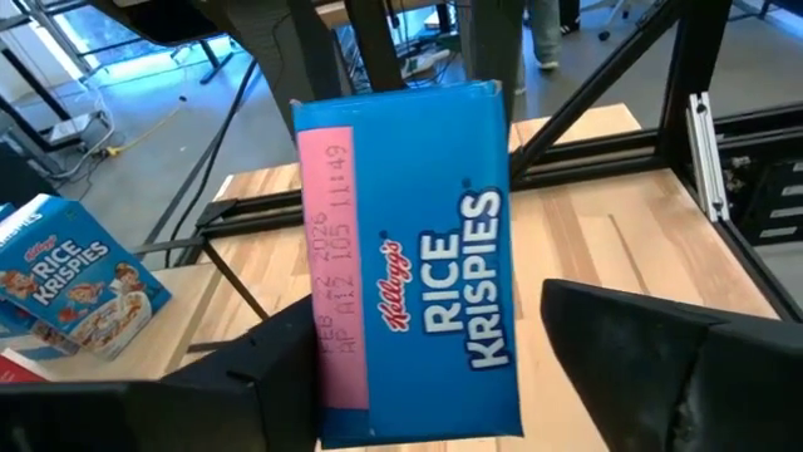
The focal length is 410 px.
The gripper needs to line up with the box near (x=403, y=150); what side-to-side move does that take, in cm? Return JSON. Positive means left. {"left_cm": 1.0}
